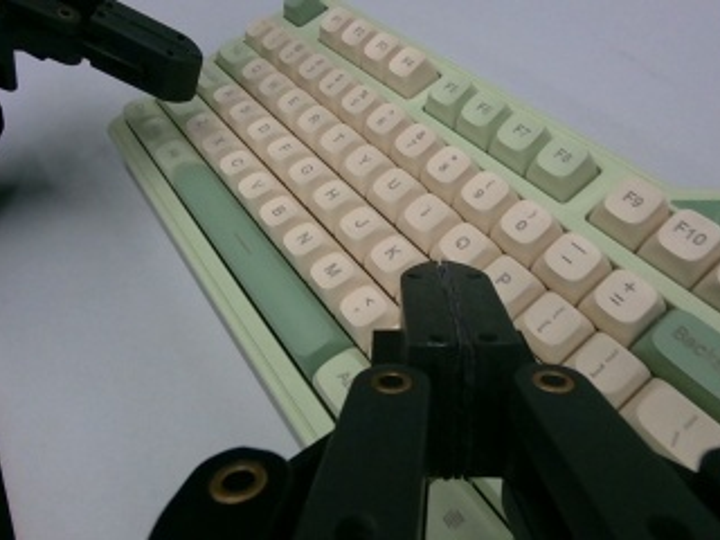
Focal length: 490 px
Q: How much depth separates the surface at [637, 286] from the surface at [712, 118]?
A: 7.1 cm
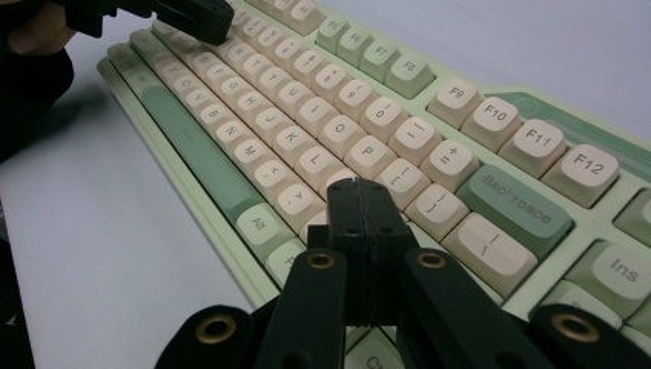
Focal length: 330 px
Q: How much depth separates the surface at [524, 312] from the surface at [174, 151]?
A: 7.1 cm
